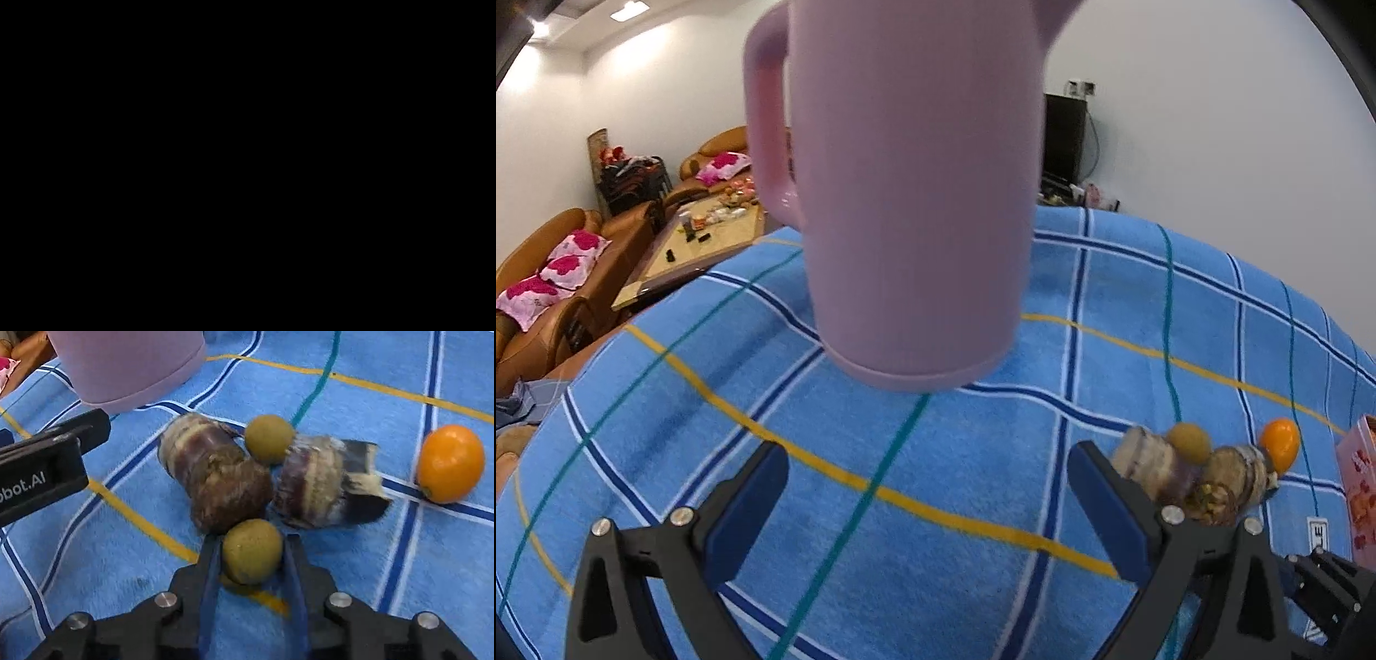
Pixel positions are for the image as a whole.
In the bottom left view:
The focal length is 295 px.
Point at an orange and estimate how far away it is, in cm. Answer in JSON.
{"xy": [450, 463], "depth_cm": 11.0}
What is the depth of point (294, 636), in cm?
10.0
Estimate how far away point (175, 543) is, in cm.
13.7
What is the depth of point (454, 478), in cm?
10.9
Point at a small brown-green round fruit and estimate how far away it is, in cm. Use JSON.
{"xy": [252, 549], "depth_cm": 10.6}
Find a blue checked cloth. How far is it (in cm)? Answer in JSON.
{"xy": [461, 354], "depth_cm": 16.2}
